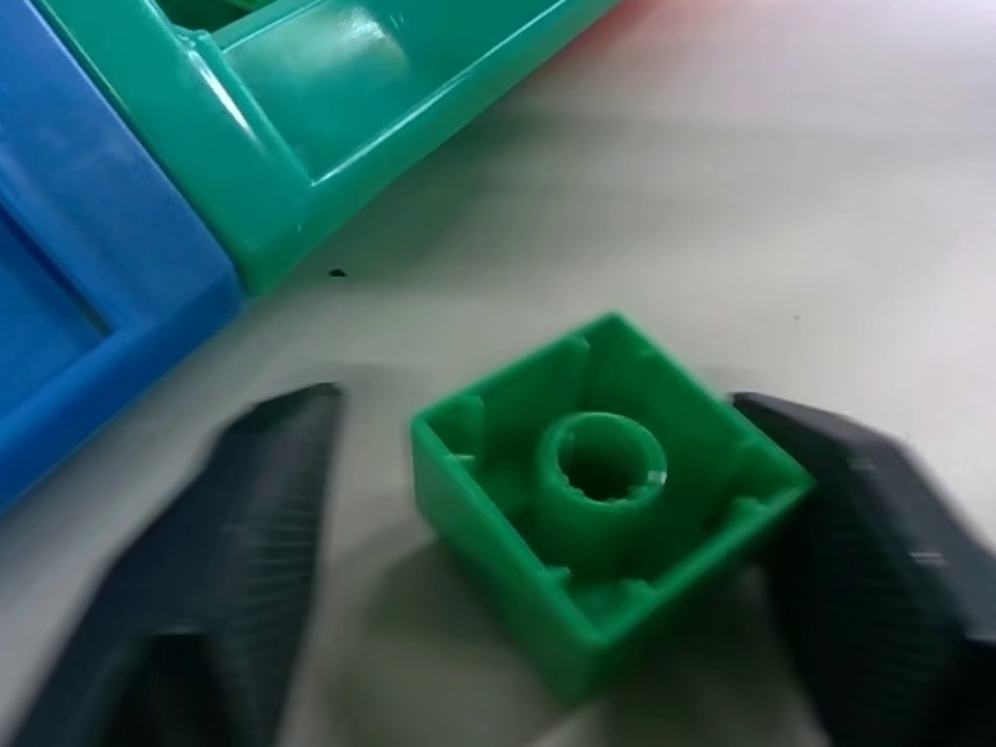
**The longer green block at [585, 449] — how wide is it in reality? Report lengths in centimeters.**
3.6 centimetres

